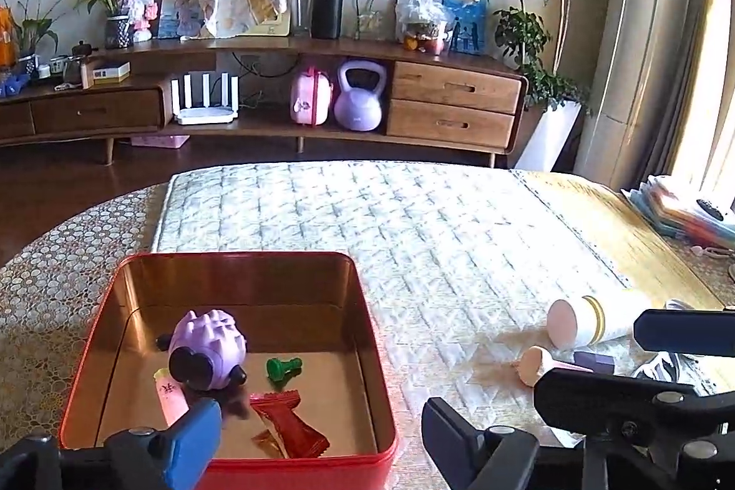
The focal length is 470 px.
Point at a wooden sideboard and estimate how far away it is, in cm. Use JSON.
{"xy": [453, 100], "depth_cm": 158.2}
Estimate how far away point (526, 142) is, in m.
1.697
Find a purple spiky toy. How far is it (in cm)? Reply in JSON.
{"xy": [207, 345], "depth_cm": 29.3}
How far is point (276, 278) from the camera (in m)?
0.369
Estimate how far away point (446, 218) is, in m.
0.545
